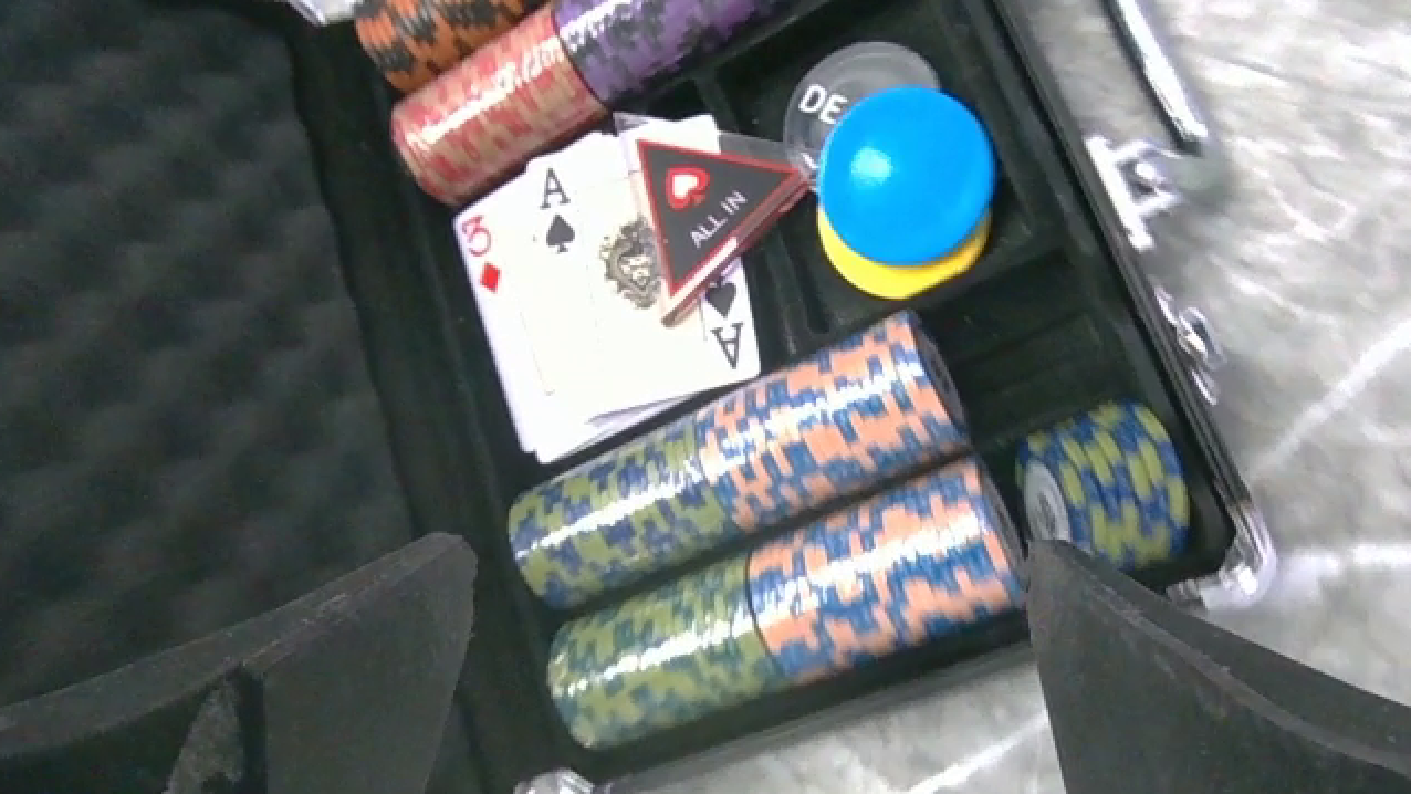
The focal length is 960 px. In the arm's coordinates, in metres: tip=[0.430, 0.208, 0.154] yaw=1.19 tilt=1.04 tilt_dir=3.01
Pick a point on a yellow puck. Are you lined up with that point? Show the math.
Yellow puck: pixel (890, 281)
Spot straight below the gripper: (910, 556)
Offset right in the picture ≈ -0.012 m
Offset up in the picture ≈ 0.079 m
Picture right, in the arm's axes = (cos(yaw), sin(yaw)) = (cos(1.19), sin(1.19)) = (0.372, 0.928)
Picture up, in the arm's axes = (-sin(yaw), cos(yaw)) = (-0.928, 0.372)
Move = offset right · picture right + offset up · picture up = -0.012 · (0.372, 0.928) + 0.079 · (-0.928, 0.372) = (-0.078, 0.018) m
Target = tip + move = (0.430, 0.208) + (-0.078, 0.018) = (0.352, 0.226) m
Length of the move = √((-0.078)² + 0.018²) = 0.080 m
Lined up (within 0.02 m)? 0.080 ≥ 0.02, so no
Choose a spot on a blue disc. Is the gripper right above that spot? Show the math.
Blue disc: pixel (910, 160)
Spot straight below the gripper: (910, 556)
Offset right in the picture ≈ -0.003 m
Offset up in the picture ≈ 0.111 m
Picture right, in the arm's axes = (cos(yaw), sin(yaw)) = (cos(1.19), sin(1.19)) = (0.372, 0.928)
Picture up, in the arm's axes = (-sin(yaw), cos(yaw)) = (-0.928, 0.372)
Move = offset right · picture right + offset up · picture up = -0.003 · (0.372, 0.928) + 0.111 · (-0.928, 0.372) = (-0.104, 0.039) m
Target = tip + move = (0.430, 0.208) + (-0.104, 0.039) = (0.326, 0.247) m
Length of the move = √((-0.104)² + 0.039²) = 0.111 m
Lined up (within 0.02 m)? 0.111 ≥ 0.02, so no
